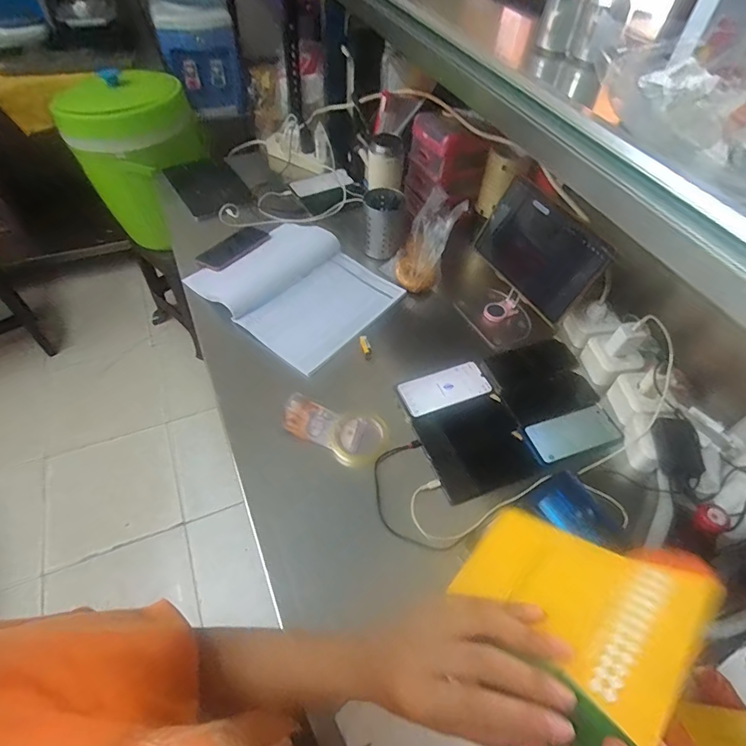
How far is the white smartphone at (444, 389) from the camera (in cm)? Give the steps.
Edges: (402, 403), (484, 375)
Actual span across the view ≈ 15.2 cm
Apparent span = √((484 - 402)² + (403 - 375)²) = 87 px
Focal length ≈ 450 px
Depth = focal length · actual span / apparent span = 450 · 15.2 / 87 = 78.6 cm
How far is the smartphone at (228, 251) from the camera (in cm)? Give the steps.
Edges: (203, 267), (263, 229)
Actual span across the view ≈ 15.5 cm
Apparent span = √((263 - 203)² + (267 - 229)²) = 71 px
Depth = focal length · actual span / apparent span = 450 · 15.5 / 71 = 98.2 cm
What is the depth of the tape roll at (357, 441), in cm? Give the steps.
Edges: (328, 441), (387, 441)
Actual span across the view ≈ 10.1 cm
Apparent span = 387 - 328 = 59 px
Depth = focal length · actual span / apparent span = 450 · 10.1 / 59 = 77.0 cm
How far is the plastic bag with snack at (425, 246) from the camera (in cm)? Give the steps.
Edges: (467, 199), (407, 291)
Actual span across the view ≈ 23.5 cm
Apparent span = √((467 - 407)² + (291 - 199)²) = 110 px
Depth = focal length · actual span / apparent span = 450 · 23.5 / 110 = 96.1 cm
